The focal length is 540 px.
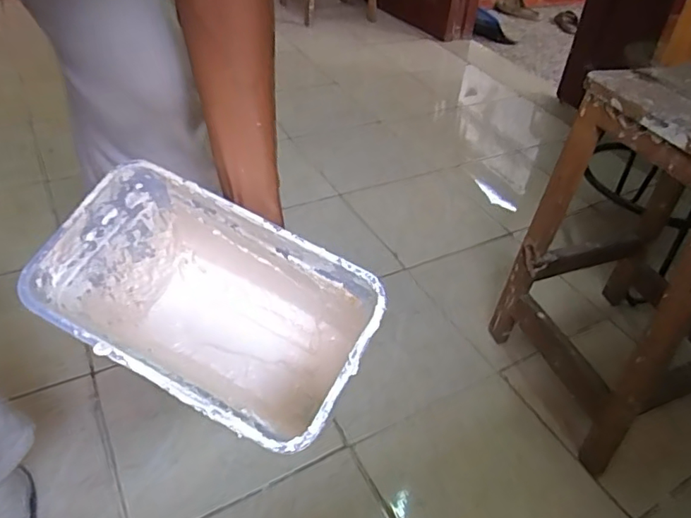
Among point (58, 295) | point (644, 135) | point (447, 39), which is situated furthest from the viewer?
point (447, 39)

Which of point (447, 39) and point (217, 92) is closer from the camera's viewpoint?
point (217, 92)

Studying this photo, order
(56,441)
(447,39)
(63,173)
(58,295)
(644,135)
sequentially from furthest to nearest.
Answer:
(447,39), (63,173), (56,441), (644,135), (58,295)

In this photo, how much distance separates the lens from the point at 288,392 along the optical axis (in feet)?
1.444

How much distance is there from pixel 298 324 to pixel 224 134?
0.167m

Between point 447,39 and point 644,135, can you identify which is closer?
point 644,135

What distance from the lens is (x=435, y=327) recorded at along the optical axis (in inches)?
39.41

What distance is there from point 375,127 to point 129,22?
50.57 inches

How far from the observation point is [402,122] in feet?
5.732

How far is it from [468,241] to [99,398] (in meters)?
0.868

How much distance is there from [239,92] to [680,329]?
590 mm

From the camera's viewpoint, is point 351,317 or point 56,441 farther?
point 56,441

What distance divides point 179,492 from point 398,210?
0.851 meters

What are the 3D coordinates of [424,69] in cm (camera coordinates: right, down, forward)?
(32.1, -76.1, 210.0)

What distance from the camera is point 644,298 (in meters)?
1.075

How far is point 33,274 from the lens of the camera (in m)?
0.341

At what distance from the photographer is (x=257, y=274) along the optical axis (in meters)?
0.461

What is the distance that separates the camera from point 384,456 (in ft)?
2.717

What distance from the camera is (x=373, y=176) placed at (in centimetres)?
152.4

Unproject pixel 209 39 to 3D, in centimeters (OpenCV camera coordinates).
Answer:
(-10.5, -17.2, 42.5)

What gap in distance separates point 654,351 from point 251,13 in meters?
0.636

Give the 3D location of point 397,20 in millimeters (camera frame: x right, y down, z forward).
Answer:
(247, -1112, 2435)

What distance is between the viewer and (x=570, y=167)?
0.761m
